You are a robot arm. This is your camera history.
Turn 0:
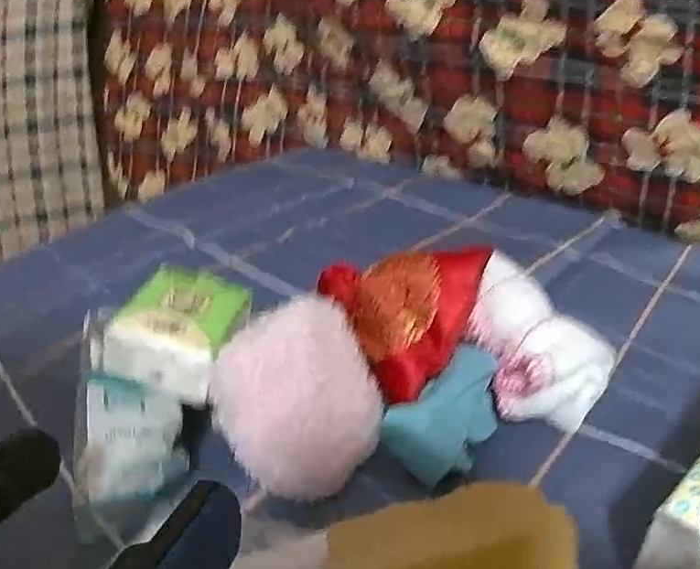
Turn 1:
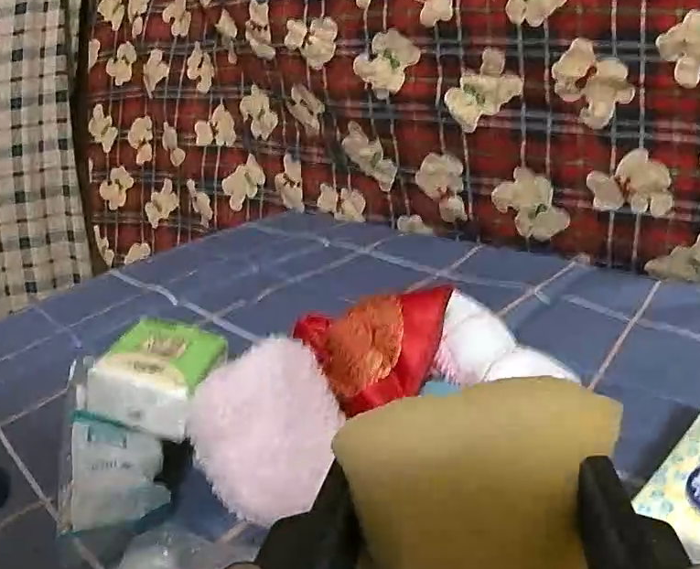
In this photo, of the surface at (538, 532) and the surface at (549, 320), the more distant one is the surface at (549, 320).
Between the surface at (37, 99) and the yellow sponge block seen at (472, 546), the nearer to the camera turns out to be the yellow sponge block seen at (472, 546).
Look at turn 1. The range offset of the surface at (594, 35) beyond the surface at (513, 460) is 12 inches.
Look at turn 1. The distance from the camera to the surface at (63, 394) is 13 inches.
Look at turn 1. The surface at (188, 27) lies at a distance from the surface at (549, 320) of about 27 inches.
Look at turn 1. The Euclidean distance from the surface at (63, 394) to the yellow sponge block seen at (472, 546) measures 12 inches.
